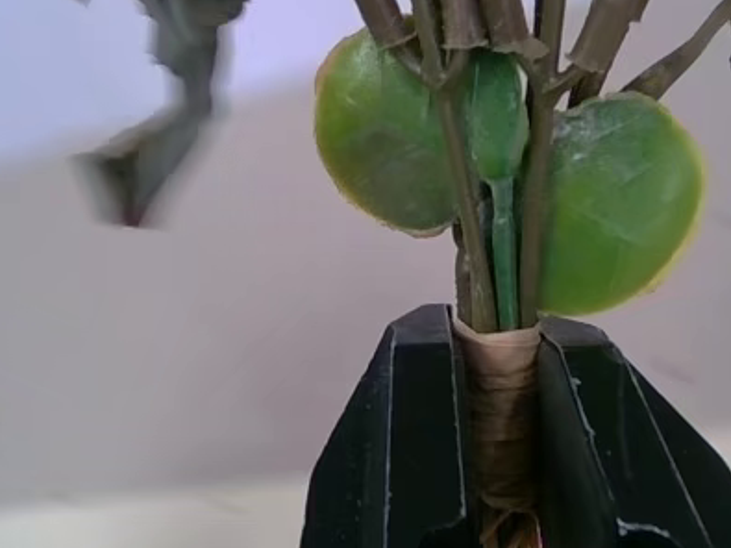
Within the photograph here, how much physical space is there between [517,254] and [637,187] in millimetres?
17

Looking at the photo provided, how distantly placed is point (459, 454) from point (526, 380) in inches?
0.91

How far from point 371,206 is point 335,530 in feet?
0.144

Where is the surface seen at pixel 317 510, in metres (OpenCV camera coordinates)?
(-0.004, 0.020, 0.064)

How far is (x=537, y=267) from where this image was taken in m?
0.089

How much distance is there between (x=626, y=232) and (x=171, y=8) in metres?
0.065

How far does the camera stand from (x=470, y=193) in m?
0.087

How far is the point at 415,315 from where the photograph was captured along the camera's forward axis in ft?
0.315

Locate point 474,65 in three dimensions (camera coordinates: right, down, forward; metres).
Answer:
(0.013, -0.025, 0.085)

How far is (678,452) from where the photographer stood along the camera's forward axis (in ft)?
0.218

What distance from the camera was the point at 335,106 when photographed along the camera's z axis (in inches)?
3.62

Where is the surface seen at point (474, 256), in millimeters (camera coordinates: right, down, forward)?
(13, -2, 89)

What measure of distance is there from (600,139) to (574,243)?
1.3 cm

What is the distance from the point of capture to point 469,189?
0.087 metres

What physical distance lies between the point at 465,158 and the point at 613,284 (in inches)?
0.95

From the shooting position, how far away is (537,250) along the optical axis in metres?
0.088

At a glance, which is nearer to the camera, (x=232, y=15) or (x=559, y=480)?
(x=559, y=480)

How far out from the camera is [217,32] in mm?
101

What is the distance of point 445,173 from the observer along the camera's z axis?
3.49 inches
